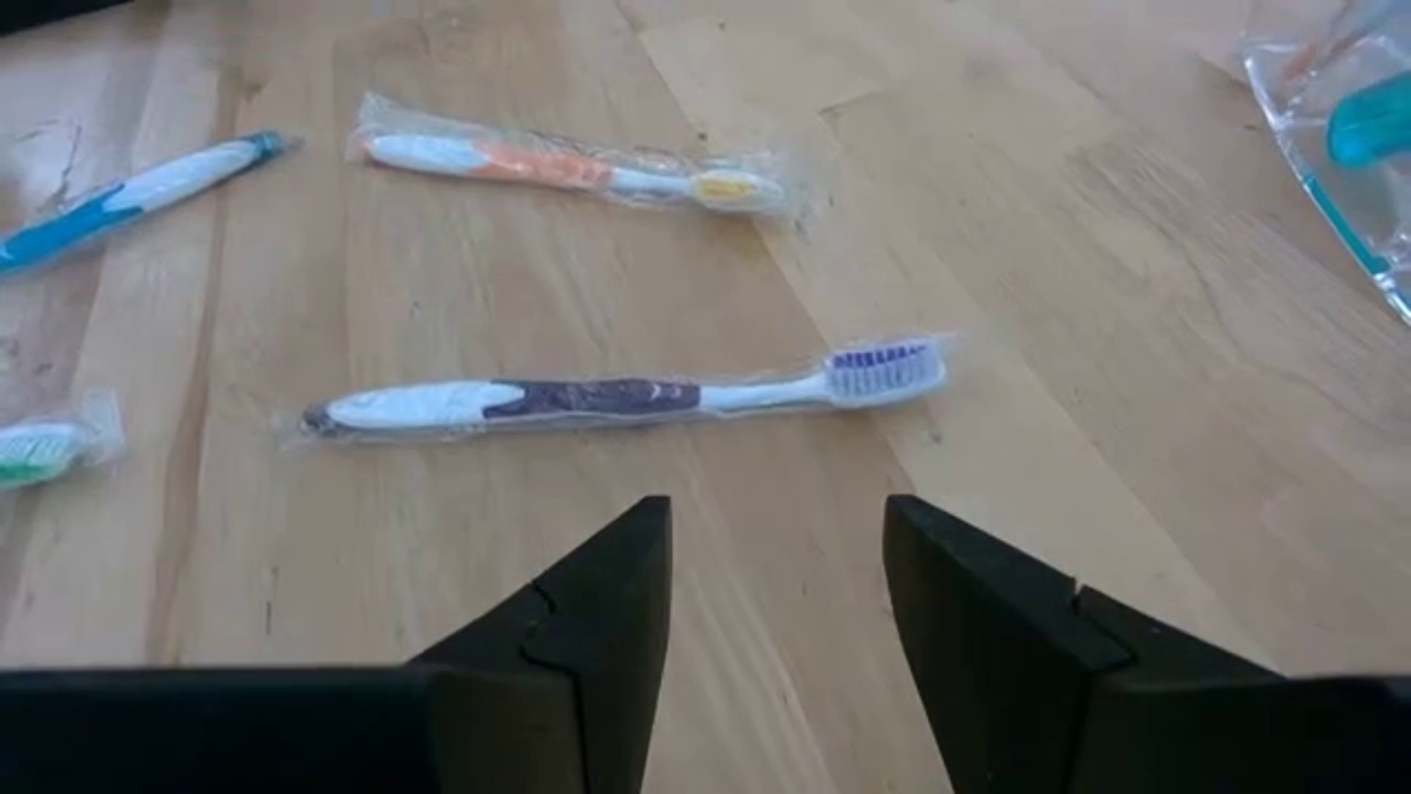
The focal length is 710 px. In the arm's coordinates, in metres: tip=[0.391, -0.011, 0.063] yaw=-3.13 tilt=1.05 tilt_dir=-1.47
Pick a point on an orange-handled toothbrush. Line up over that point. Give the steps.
Orange-handled toothbrush: at (569, 168)
Spot straight below the gripper: (799, 659)
Gap right in the image ≈ -0.068 m
Gap up in the image ≈ 0.175 m
Image right, in the arm's axes = (cos(yaw), sin(yaw)) = (cos(-3.13), sin(-3.13)) = (-1.000, -0.012)
Image up, in the arm's axes = (-sin(yaw), cos(yaw)) = (0.012, -1.000)
Move = gap right × image right + gap up × image up = -0.068 × (-1.000, -0.012) + 0.175 × (0.012, -1.000) = (0.070, -0.174) m
Target = tip + move = (0.391, -0.011) + (0.070, -0.174) = (0.461, -0.185) m
Length of the move = √(0.070² + (-0.174)²) = 0.188 m
Lined up before the move (within 0.02 m)? 0.188 ≥ 0.02, so no
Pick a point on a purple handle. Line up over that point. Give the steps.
Purple handle: at (629, 398)
Spot straight below the gripper: (799, 659)
Gap right in the image ≈ -0.040 m
Gap up in the image ≈ 0.069 m
Image right, in the arm's axes = (cos(yaw), sin(yaw)) = (cos(-3.13), sin(-3.13)) = (-1.000, -0.012)
Image up, in the arm's axes = (-sin(yaw), cos(yaw)) = (0.012, -1.000)
Move = gap right × image right + gap up × image up = -0.040 × (-1.000, -0.012) + 0.069 × (0.012, -1.000) = (0.041, -0.069) m
Target = tip + move = (0.391, -0.011) + (0.041, -0.069) = (0.432, -0.080) m
Length of the move = √(0.041² + (-0.069)²) = 0.080 m
Lined up before the move (within 0.02 m)? 0.080 ≥ 0.02, so no
